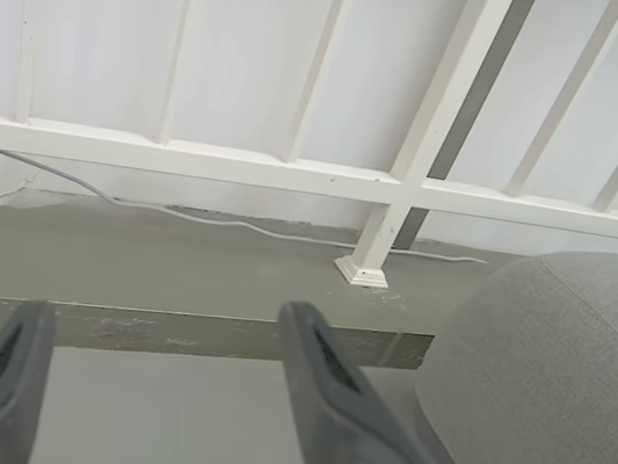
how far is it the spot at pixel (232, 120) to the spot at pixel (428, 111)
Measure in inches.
13.3 in
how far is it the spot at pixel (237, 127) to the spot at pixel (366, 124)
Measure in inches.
9.7 in
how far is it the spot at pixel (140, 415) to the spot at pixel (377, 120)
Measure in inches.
28.8 in
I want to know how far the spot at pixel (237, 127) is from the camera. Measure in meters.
1.076 m
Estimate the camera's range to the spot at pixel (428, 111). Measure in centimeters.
92.8 cm
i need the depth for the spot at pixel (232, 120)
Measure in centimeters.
106.8 cm
